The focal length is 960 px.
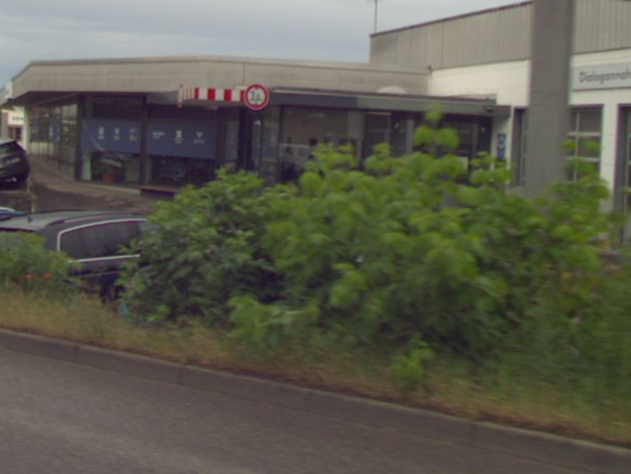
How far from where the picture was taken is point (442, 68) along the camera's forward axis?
1116 inches

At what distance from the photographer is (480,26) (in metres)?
26.2

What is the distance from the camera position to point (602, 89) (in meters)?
21.7

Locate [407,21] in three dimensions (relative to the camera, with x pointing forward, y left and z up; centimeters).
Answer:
(3000, -284, 654)

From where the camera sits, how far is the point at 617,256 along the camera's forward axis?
545 centimetres

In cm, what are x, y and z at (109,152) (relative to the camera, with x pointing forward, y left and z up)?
(3276, 718, 283)

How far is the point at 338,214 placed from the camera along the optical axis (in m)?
7.05

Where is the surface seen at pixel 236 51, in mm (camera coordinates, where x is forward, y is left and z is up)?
(26556, 2232, 5059)

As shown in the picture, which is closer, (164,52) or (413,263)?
(413,263)

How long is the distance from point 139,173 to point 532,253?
28721mm

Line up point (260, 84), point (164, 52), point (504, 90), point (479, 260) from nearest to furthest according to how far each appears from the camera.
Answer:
1. point (479, 260)
2. point (260, 84)
3. point (504, 90)
4. point (164, 52)

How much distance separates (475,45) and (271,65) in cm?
564

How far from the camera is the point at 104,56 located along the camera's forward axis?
29.1 meters

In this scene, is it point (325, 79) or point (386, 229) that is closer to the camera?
point (386, 229)

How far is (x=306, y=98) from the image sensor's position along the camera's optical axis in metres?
22.9

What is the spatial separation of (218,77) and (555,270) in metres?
21.0

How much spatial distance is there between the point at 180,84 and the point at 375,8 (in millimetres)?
8696

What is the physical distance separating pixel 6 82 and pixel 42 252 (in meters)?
41.0

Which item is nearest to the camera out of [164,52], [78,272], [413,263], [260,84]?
[413,263]

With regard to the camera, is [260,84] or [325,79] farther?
[325,79]

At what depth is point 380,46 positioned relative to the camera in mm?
31956

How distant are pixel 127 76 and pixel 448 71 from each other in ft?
31.3

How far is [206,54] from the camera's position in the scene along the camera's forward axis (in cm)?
2648
